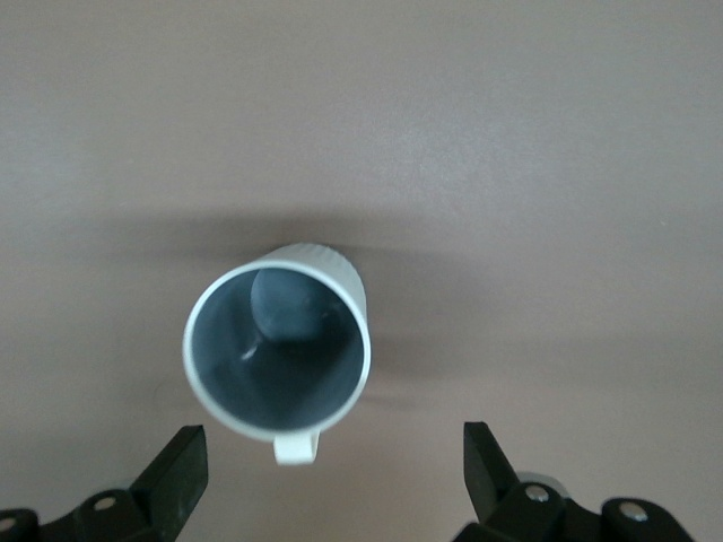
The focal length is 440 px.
<question>Is pixel 514,517 located more distant from the camera compared to the cup at 278,351?
A) No B) Yes</question>
<answer>A) No</answer>
<question>Is pixel 569,342 located more distant from the camera compared to pixel 282,444?
A) No B) Yes</question>
<answer>B) Yes</answer>
<question>Is pixel 55,434 located more distant from the camera compared to pixel 581,66?
A) No B) Yes</question>
<answer>B) Yes</answer>
<question>How far into the scene is pixel 661,448, counting from the camera?
A) 2.8 inches B) 12.0 inches C) 5.8 inches D) 1.4 inches</question>
<answer>B) 12.0 inches</answer>
